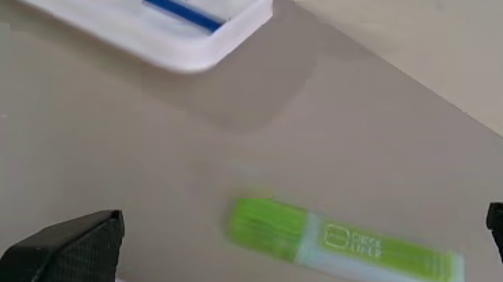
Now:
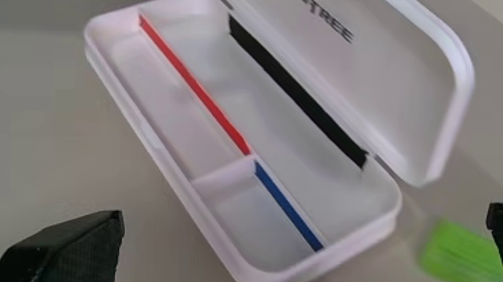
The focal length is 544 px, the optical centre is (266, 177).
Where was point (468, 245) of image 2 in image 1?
[266, 212]
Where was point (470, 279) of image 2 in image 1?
[271, 243]
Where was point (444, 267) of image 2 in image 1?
[247, 235]
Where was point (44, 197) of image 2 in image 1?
out of view
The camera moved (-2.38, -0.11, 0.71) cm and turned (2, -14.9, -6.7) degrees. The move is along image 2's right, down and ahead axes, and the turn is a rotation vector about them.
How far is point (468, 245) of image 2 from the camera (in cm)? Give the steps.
In image 1: (266, 212)
Lens distortion: small
With the camera's turn undone = (266, 212) rotated by (-2, 14.9, 6.7) degrees = (405, 241)
Parallax in x = 405 - 468 = -63 px
Pixels from centre = 405 - 266 = 139 px
Depth = (focal length * move right - pixels from centre * move ahead) / parallax = (544 * (-2.38) - 139 * 0.71) / (-63) = (-1294.72 - 98.69) / (-63) = -1393.41 / (-63) = 22.1 cm
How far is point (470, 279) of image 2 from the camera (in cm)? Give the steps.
In image 1: (271, 243)
Lens distortion: small
With the camera's turn undone = (271, 243) rotated by (-2, 14.9, 6.7) degrees = (407, 274)
Parallax in x = 407 - 470 = -63 px
Pixels from centre = 407 - 266 = 141 px
Depth = (focal length * move right - pixels from centre * move ahead) / parallax = (544 * (-2.38) - 141 * 0.71) / (-63) = (-1294.72 - 100.11) / (-63) = -1394.83 / (-63) = 22.1 cm
